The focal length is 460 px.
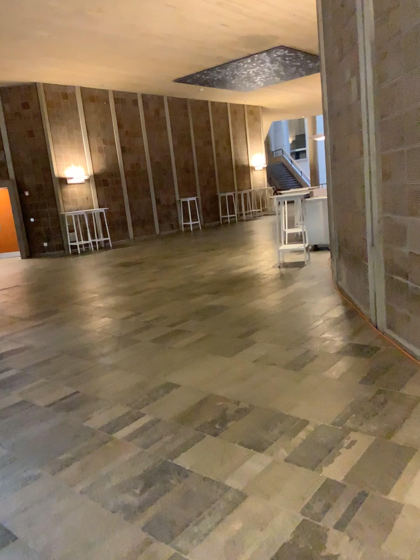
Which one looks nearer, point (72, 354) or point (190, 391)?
point (190, 391)

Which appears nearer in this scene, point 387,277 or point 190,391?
point 190,391

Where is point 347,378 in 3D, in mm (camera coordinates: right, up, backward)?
(985, -742, -3287)

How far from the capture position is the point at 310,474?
2.28 metres

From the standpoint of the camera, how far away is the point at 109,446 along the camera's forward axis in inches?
108

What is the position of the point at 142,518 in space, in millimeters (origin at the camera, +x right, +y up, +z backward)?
(-304, -1112, -2105)

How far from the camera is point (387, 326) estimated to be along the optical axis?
4023 mm

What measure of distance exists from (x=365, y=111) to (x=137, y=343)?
9.55 ft

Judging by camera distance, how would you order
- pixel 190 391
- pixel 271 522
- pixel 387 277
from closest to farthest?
pixel 271 522 → pixel 190 391 → pixel 387 277

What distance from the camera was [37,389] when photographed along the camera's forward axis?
12.1 feet

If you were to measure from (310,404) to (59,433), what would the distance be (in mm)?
1618

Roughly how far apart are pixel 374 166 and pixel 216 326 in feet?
7.22

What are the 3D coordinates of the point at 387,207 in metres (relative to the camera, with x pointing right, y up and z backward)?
(1.45, 0.54, -3.76)

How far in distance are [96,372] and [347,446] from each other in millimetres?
2225

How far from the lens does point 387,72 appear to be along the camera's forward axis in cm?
341

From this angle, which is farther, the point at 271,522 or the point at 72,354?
the point at 72,354

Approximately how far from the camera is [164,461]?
99.3 inches

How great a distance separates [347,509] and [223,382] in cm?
154

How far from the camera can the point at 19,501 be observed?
2.32 m

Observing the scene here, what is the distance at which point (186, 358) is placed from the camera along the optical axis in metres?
4.03

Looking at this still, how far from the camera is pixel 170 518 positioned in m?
2.09

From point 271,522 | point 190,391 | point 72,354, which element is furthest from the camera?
point 72,354

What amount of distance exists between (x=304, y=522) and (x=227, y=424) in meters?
0.92
